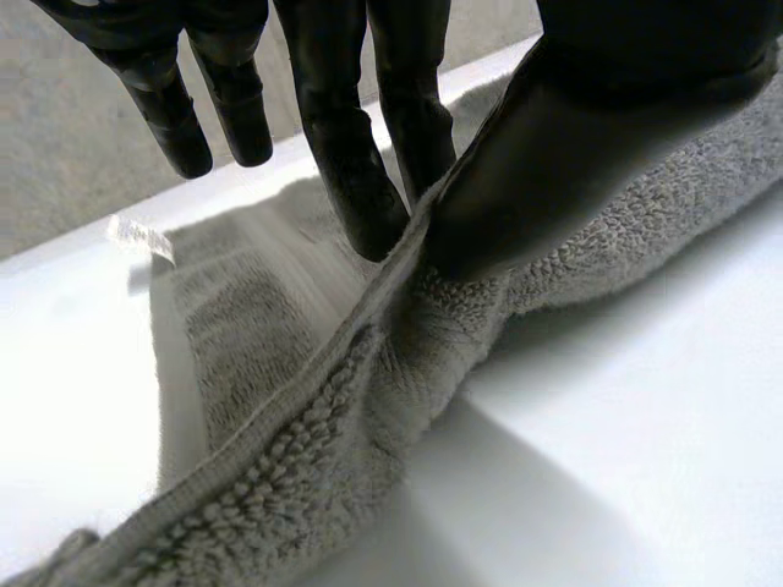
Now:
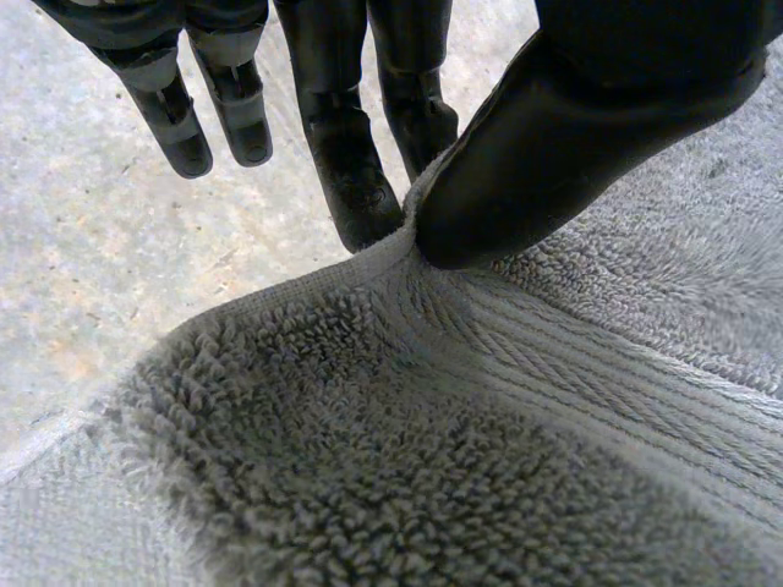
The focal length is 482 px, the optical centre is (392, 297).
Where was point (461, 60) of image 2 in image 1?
out of view
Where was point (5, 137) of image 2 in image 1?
out of view
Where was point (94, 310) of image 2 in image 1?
[23, 66]
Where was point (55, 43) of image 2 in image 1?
out of view
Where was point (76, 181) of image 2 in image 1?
out of view
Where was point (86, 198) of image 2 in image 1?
out of view
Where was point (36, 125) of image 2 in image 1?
out of view
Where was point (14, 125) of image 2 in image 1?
out of view
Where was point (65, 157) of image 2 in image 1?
out of view
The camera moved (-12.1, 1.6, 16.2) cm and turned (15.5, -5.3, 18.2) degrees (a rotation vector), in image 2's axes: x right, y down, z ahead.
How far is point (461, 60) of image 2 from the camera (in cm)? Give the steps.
Match in image 1: out of view, so can't triangulate
Depth ≈ 64.2 cm
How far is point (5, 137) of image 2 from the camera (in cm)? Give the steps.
Match in image 1: out of view, so can't triangulate
Depth ≈ 39.9 cm
